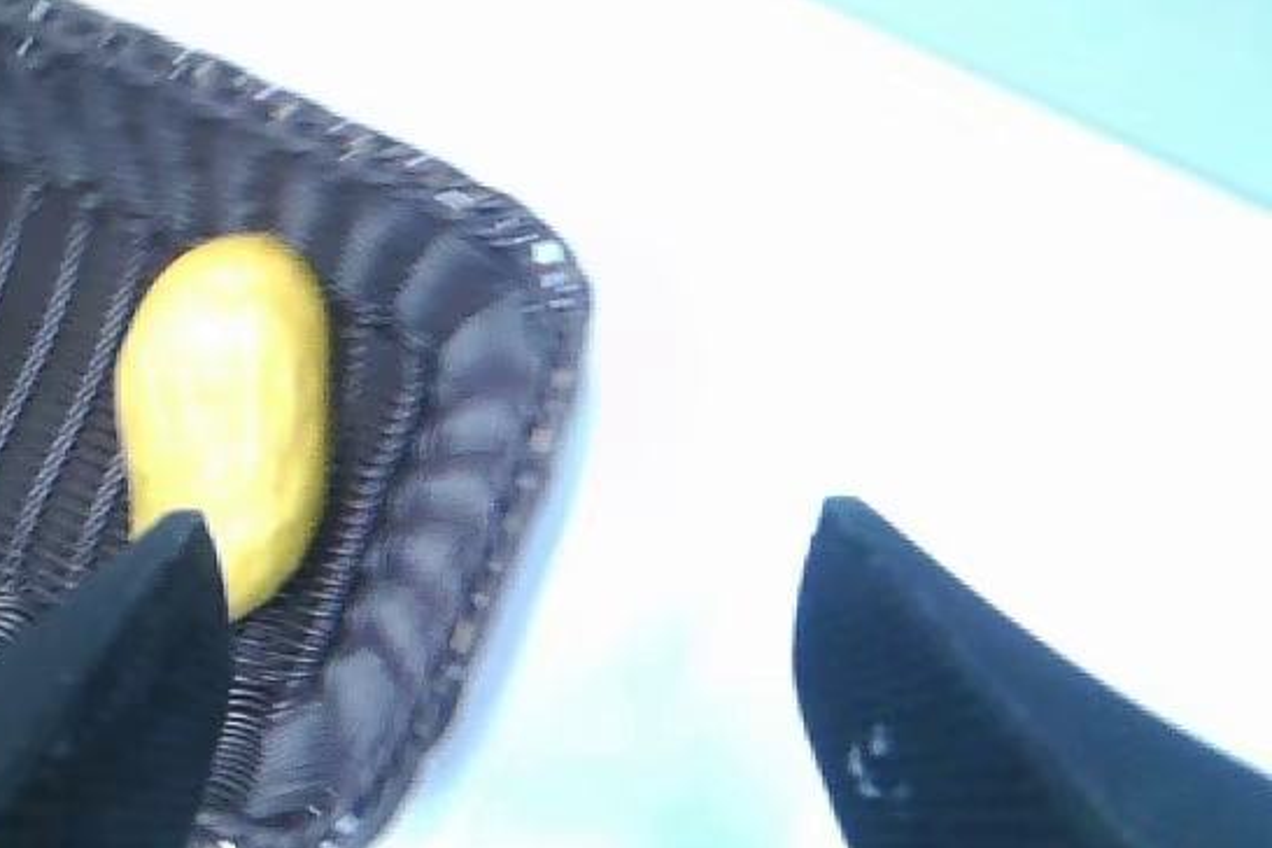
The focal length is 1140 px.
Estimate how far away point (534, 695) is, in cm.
41.5
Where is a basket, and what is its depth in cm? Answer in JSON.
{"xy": [460, 453], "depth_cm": 36.5}
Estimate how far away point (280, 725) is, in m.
0.36
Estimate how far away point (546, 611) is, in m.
0.42
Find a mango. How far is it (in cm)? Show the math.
Position in the image: (227, 418)
Endpoints: (117, 426), (329, 426)
Span in the image = 329 - 117 = 212 px
Actual span ≈ 6.7 cm
Distance from the camera = focal length × actual span / span in the image = 1140 × 6.7 / 212 = 36.0 cm
